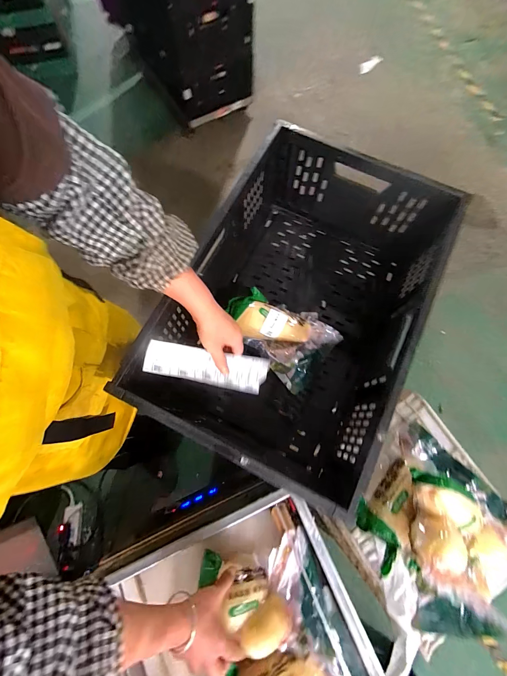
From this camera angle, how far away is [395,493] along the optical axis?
0.545m

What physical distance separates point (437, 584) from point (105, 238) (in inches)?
27.24

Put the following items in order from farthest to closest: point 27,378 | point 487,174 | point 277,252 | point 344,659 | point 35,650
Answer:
1. point 487,174
2. point 277,252
3. point 344,659
4. point 35,650
5. point 27,378

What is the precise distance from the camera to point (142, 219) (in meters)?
0.325

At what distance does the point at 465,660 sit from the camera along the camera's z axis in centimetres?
102.0

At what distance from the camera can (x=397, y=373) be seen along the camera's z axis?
17.72 inches

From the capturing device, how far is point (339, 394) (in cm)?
62.7

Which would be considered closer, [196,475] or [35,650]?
[35,650]

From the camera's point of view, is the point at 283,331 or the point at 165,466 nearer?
the point at 283,331

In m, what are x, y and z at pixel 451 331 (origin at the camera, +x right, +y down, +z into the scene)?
(0.940, -0.030, 1.366)

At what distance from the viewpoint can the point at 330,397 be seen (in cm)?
62.9

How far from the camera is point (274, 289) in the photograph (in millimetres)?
702

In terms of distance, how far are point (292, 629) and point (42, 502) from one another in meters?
0.957

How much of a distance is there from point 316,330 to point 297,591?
487mm

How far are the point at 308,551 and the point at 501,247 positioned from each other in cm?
178.2

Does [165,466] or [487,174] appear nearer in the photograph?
[165,466]

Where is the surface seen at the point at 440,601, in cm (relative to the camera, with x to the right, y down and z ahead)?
(29.0, 40.7, 44.5)

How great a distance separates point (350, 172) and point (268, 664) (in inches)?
35.03

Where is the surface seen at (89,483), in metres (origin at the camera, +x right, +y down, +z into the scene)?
(-0.588, 0.521, 1.032)

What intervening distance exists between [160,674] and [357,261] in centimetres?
92.0

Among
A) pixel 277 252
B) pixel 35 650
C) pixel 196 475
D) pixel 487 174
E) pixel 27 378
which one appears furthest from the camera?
pixel 487 174

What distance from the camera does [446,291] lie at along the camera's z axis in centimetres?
140.2

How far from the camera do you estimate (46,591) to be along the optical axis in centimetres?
28.0
